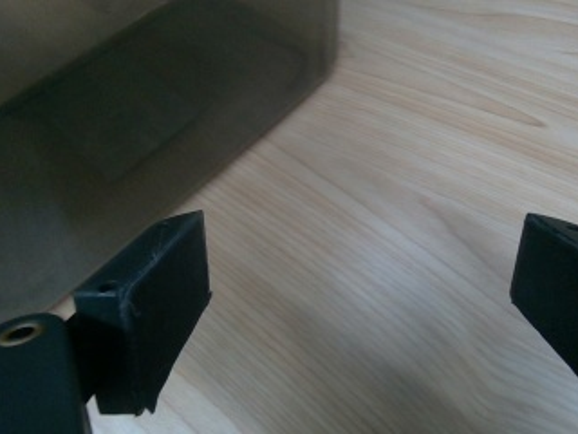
(1) From where this photo was taken, how far away is the smoky box wall near (x=102, y=116)?
Solution: 198 millimetres
(2) From where this photo was taken, how far away is the spot at (x=154, y=46)?
Solution: 219 millimetres
(3) From where this photo was taken, how far away is the spot at (x=537, y=172)?
Solution: 142 millimetres
(4) From where this photo was taken, how far away is the spot at (x=210, y=348)?
Solution: 132 millimetres
